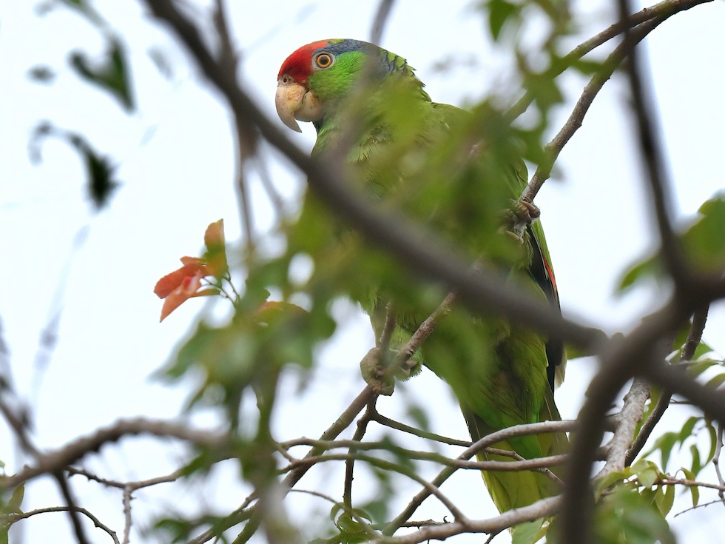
Q: What's the camera's distance to the orange flower at (194, 272)? Round it.
A: That's 65 cm.
